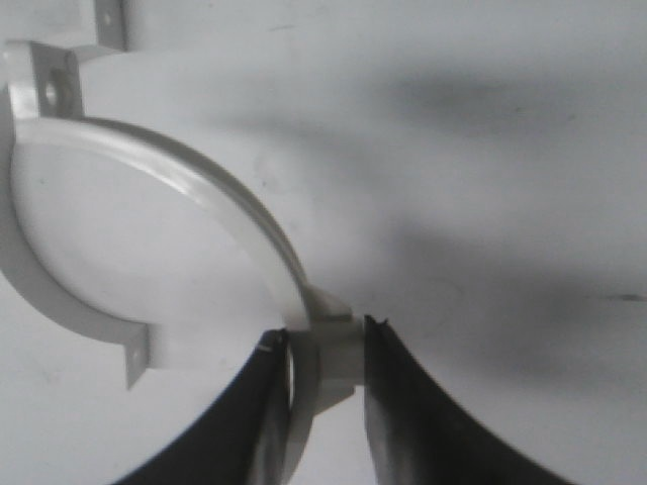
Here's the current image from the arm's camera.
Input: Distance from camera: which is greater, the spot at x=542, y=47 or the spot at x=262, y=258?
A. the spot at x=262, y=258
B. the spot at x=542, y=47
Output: B. the spot at x=542, y=47
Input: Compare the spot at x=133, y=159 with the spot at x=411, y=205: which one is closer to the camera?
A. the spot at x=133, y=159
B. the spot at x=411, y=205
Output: A. the spot at x=133, y=159
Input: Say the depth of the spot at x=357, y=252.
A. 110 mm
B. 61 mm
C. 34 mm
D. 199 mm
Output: D. 199 mm
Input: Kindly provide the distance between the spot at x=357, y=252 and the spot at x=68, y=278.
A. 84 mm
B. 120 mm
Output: B. 120 mm
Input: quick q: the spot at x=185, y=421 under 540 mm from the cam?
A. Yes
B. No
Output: A. Yes
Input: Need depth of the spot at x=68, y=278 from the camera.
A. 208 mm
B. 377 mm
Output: A. 208 mm
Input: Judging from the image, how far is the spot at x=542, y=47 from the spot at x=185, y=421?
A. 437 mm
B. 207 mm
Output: B. 207 mm
